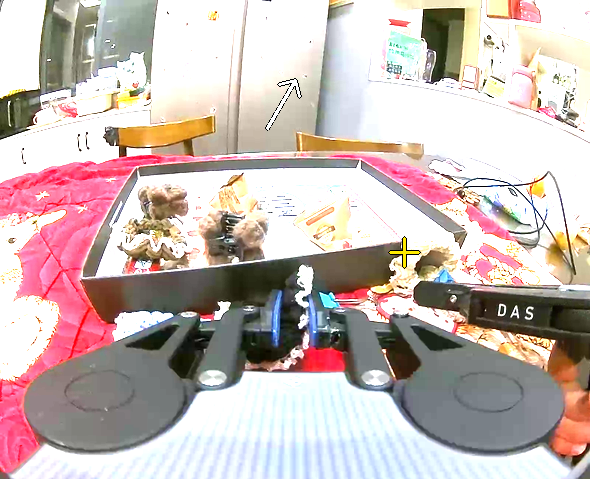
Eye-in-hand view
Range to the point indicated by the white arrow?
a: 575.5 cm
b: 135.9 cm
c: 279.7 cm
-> b
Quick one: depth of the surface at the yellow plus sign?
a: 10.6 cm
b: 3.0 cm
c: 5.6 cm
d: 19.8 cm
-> d
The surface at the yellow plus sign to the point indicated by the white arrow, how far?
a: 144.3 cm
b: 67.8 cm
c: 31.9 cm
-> a
